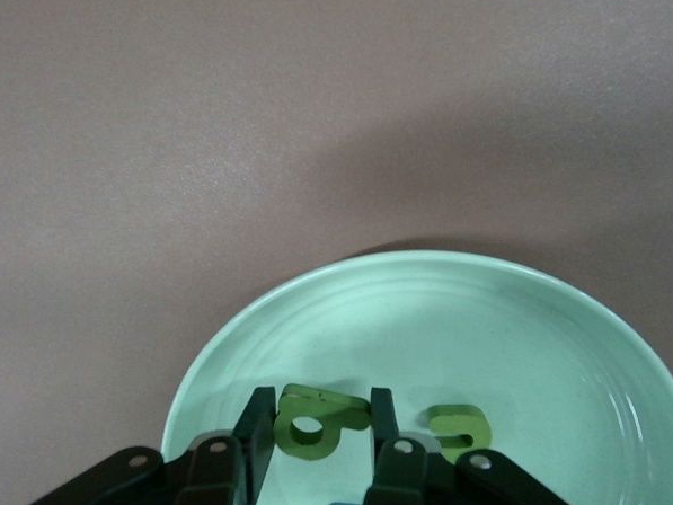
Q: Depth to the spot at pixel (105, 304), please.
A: 0.188 metres
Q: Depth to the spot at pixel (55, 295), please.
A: 0.189 metres
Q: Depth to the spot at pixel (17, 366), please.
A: 0.198 metres
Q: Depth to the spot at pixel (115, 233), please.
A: 0.181 metres
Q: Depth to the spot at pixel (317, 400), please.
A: 0.149 metres
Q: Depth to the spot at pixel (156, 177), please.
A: 0.175 metres
